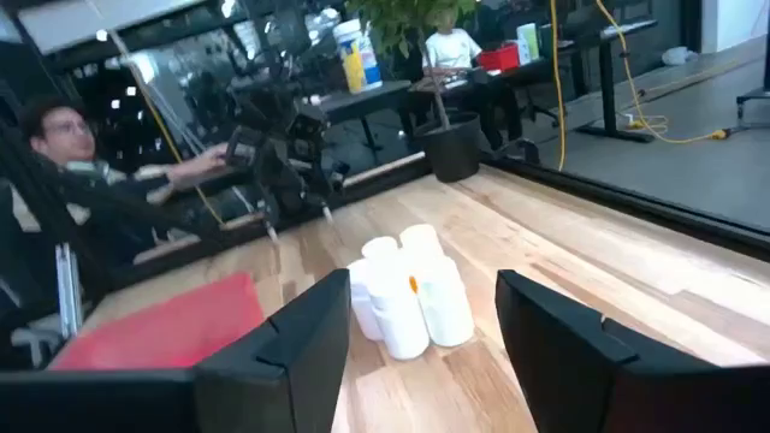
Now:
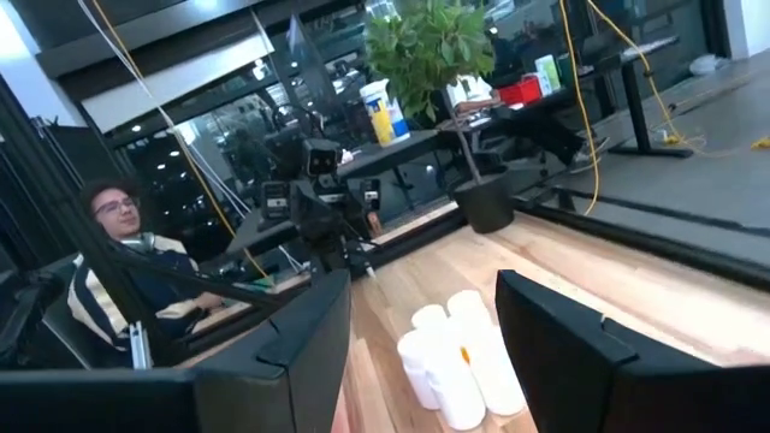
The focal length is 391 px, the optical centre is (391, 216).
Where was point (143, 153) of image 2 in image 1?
[92, 83]
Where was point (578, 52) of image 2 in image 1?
[560, 23]
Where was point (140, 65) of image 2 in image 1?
out of view
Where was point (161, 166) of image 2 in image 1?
[115, 103]
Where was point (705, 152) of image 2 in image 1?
[665, 138]
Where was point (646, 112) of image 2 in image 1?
[617, 96]
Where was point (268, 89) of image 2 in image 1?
[237, 26]
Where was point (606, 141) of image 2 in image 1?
[575, 118]
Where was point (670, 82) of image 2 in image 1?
[643, 69]
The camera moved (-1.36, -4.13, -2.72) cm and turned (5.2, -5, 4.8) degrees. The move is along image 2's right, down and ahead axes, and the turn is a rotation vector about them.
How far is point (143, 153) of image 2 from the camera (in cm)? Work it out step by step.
Same point in image 1: (92, 83)
Lens distortion: small
Corrected for the turn = (92, 83) rotated by (-5.2, 5, -4.8) degrees = (141, 150)
Parallax in y = 150 − 153 = -3 px, too small to triangulate
Depth ≈ 323.3 cm
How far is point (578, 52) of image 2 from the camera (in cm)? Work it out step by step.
Same point in image 1: (560, 23)
Lens distortion: small
Corrected for the turn = (560, 23) rotated by (-5.2, 5, -4.8) degrees = (578, 44)
Parallax in y = 44 − 52 = -8 px, too small to triangulate
Depth ≈ 278.3 cm
